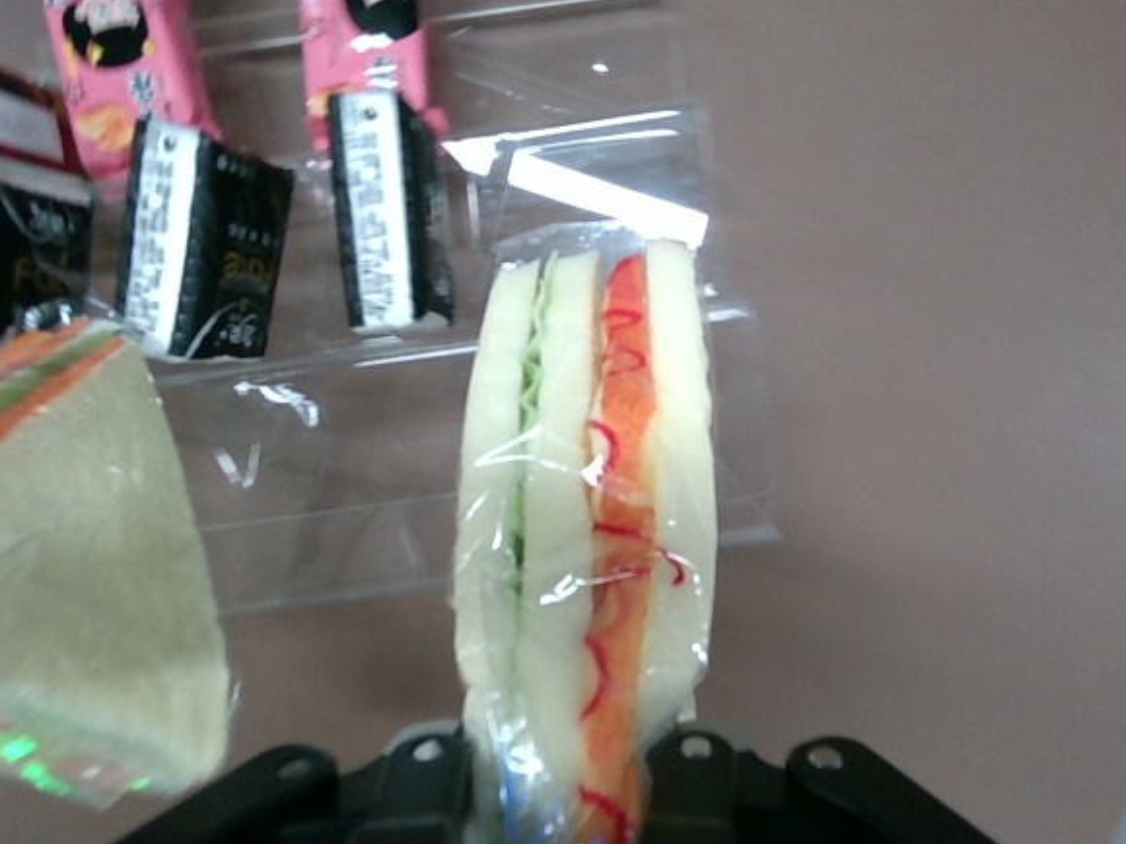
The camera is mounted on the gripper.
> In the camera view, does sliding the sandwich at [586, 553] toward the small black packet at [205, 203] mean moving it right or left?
left
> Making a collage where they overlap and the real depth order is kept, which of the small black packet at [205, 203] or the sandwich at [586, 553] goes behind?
the small black packet
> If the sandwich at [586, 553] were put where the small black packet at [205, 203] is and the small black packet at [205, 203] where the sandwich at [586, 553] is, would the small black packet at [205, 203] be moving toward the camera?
yes
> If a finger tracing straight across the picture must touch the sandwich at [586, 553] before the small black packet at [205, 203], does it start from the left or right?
right
